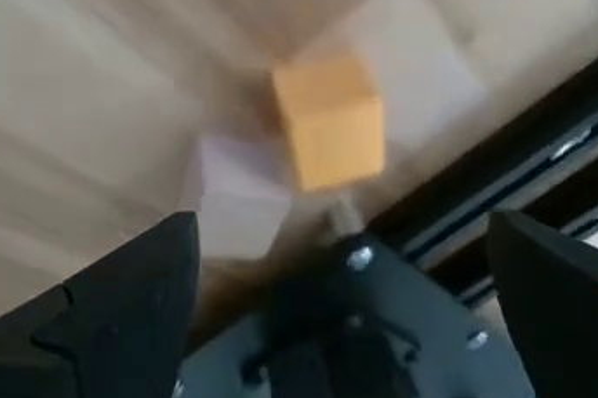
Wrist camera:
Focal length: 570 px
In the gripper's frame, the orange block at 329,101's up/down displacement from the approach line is 0.5 centimeters up.
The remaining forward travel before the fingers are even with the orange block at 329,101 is 7.2 centimeters.
